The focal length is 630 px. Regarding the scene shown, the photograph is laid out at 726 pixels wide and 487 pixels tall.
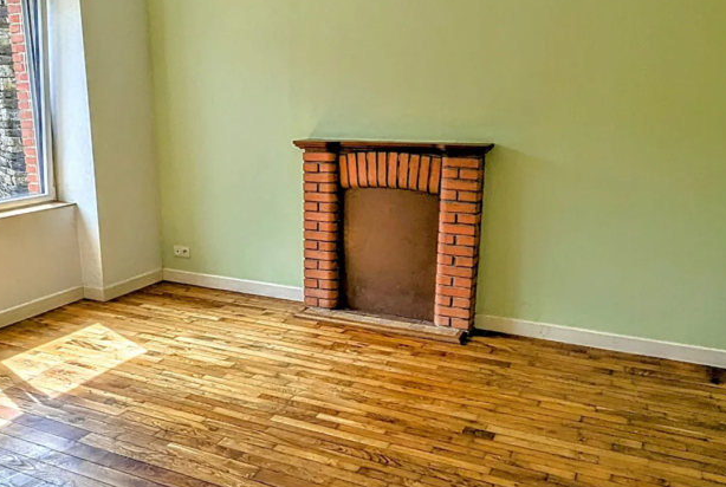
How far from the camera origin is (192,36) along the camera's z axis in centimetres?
463

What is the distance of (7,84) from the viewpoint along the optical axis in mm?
4104

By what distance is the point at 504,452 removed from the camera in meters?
2.73

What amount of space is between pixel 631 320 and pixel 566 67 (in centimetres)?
151

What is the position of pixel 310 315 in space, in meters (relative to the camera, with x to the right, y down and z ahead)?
(-0.38, 0.50, 4.38)

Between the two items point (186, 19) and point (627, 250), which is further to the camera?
point (186, 19)

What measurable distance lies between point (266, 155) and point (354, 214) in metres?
0.83

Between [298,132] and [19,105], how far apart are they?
192 cm

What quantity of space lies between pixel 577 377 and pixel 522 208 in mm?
1041

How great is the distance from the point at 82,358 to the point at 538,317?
276 centimetres

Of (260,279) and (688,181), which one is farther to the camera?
(260,279)

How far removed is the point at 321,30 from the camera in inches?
167

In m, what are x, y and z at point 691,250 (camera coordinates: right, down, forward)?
(1.78, 0.04, 3.61)

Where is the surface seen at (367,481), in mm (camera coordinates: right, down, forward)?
(9, 942, 2484)

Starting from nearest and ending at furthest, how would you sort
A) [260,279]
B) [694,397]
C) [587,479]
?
[587,479] < [694,397] < [260,279]

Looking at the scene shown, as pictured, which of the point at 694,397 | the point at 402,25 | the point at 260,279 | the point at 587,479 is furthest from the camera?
the point at 260,279

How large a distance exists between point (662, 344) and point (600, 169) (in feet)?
3.52

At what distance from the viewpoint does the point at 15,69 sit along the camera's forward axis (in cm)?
416

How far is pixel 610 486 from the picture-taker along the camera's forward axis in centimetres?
252

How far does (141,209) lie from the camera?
4869mm

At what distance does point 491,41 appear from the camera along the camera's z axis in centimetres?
380

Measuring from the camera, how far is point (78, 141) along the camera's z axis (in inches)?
172

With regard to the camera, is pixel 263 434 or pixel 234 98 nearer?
pixel 263 434
